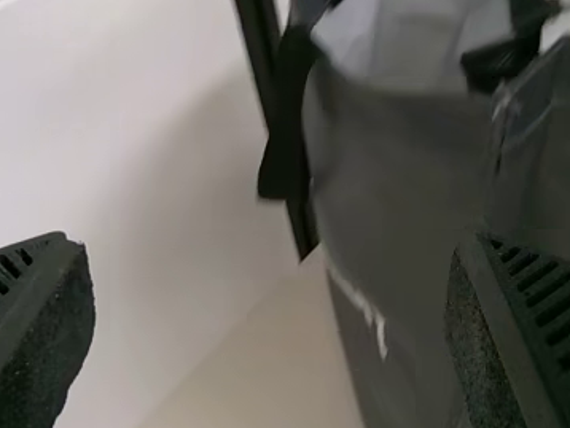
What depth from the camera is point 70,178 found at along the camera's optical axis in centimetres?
43.3

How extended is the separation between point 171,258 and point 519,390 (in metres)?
0.477

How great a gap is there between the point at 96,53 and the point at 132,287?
0.654ft

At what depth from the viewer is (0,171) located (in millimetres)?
393

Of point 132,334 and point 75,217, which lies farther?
point 132,334

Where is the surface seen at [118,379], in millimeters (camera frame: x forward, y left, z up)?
(551, 144, -144)

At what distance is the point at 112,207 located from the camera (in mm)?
470

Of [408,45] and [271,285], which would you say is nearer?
[408,45]

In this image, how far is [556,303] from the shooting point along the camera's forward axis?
0.310ft

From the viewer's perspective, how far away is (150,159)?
479 mm

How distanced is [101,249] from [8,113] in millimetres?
133

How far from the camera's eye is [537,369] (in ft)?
0.271

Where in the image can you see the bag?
[403, 190]

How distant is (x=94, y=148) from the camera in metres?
0.437

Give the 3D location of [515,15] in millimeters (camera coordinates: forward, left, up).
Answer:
(378, -144, 125)

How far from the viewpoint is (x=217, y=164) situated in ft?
1.753

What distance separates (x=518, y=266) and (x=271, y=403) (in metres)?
0.516

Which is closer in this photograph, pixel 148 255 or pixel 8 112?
pixel 8 112
